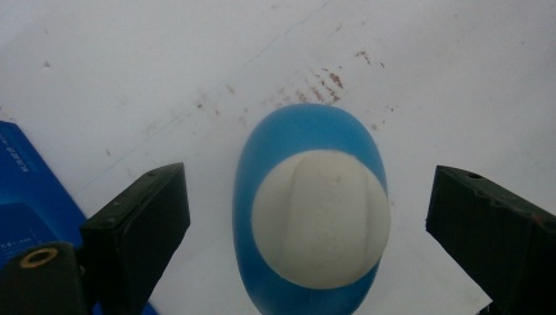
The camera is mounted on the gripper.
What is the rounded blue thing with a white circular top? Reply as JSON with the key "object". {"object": "bottle"}
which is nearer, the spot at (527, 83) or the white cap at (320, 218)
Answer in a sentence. The closer one is the white cap at (320, 218).
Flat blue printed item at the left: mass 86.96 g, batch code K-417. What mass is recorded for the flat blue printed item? Its recorded mass is 86.96 g.
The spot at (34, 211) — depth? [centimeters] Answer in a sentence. The spot at (34, 211) sits about 21.1 centimetres away.
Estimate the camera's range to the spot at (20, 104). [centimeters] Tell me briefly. 26.1 centimetres, roughly.
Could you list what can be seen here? There is a blue bottle with a white cap, a flat blue printed item, two black gripper jaws and a white surface with brown specks.
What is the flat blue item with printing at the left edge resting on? a white surface
